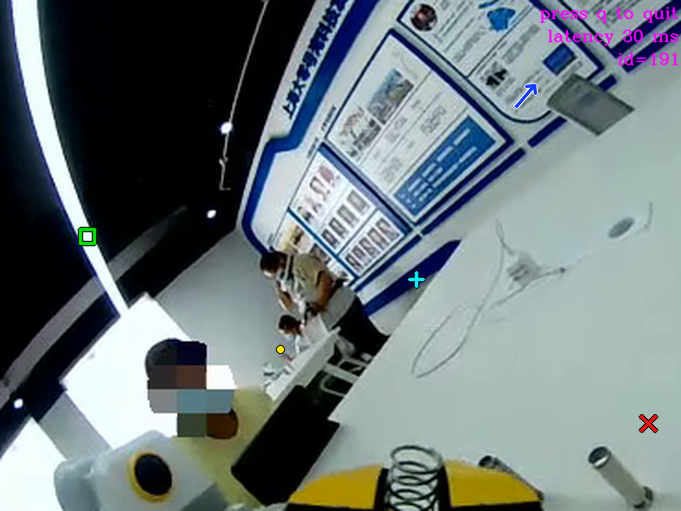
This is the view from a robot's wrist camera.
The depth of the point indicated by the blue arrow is 184 cm.
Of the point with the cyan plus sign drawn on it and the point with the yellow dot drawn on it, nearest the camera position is the point with the cyan plus sign drawn on it.
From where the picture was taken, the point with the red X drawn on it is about 17 cm away.
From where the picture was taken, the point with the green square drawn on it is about 254 cm away.
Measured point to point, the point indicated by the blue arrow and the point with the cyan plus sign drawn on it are 216 cm apart.
